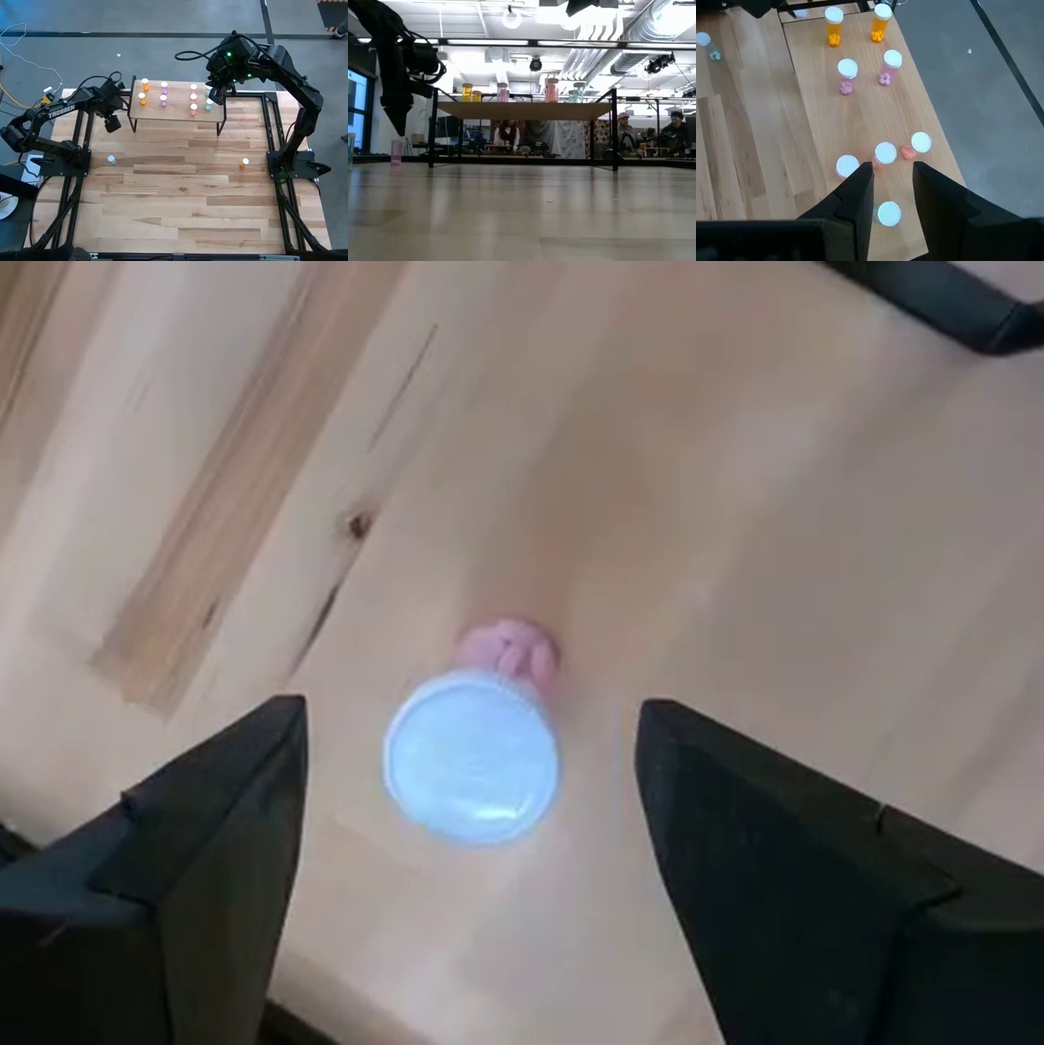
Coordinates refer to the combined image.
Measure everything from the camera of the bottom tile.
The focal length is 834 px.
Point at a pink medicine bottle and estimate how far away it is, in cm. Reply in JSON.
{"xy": [471, 751], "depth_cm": 12.2}
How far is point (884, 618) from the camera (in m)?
0.17
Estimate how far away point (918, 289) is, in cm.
15.4
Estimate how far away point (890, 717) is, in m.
0.17
